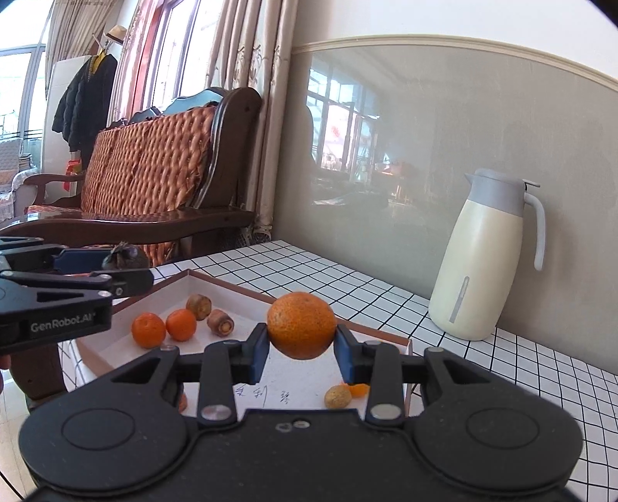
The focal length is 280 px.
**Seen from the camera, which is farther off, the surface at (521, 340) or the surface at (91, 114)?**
The surface at (91, 114).

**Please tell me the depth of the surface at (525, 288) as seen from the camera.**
~44.1 cm.

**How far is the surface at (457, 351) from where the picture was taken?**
~38.4 cm.

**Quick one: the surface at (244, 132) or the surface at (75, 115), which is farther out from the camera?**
The surface at (75, 115).

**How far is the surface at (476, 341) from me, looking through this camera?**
~41.0 cm.

